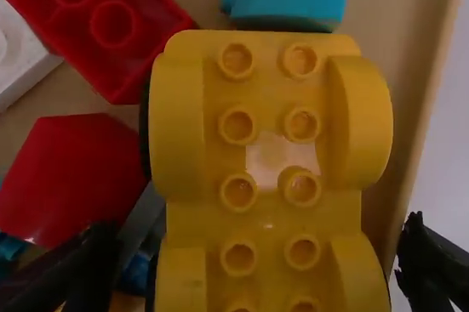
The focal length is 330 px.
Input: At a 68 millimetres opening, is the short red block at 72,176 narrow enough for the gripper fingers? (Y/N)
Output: Y
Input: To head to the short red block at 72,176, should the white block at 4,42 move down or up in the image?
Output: down
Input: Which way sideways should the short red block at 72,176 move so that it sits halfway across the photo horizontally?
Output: right
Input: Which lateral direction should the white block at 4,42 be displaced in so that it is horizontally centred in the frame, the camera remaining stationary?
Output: right
